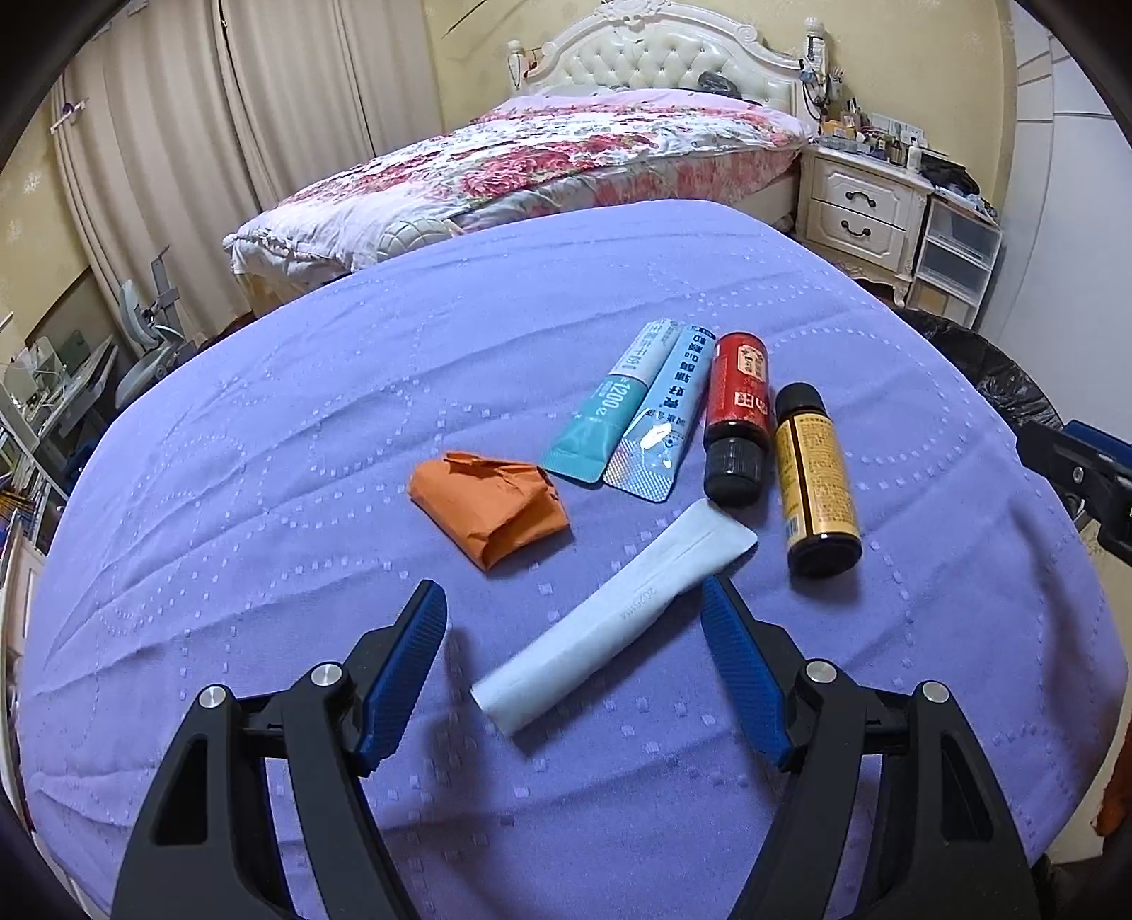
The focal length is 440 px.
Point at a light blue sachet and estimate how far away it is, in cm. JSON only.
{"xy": [666, 418], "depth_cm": 15.7}
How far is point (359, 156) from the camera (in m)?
1.930
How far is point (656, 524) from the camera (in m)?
0.137
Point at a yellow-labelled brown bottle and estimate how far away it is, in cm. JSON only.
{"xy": [816, 481], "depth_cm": 11.5}
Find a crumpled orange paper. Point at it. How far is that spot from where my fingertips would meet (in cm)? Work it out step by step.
Where the fingertips would meet: at (571, 588), depth ≈ 13.1 cm
Crumpled orange paper: at (488, 509), depth ≈ 13.1 cm
Ahead = object depth − fingertip depth = 13.1 − 13.1 = 0.0 cm
Right of the fingertips ≈ -2.5 cm
Down from the fingertips ≈ -2.5 cm
Distance = √(ahead² + right² + down²) = √(0.0² + (-2.5)² + (-2.5)²) = 3.5 cm
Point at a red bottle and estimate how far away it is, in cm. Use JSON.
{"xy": [736, 418], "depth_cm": 13.4}
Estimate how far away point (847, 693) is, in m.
0.062
